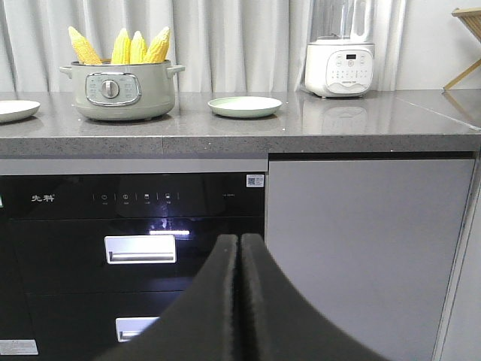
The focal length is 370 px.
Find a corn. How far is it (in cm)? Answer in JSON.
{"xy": [155, 54], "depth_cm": 91.0}
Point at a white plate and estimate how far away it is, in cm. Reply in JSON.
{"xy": [224, 109], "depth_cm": 93.4}
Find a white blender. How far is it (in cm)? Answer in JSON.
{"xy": [340, 59], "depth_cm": 115.6}
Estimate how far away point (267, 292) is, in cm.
8.3
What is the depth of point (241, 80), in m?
1.380
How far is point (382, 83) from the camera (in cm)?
138.7
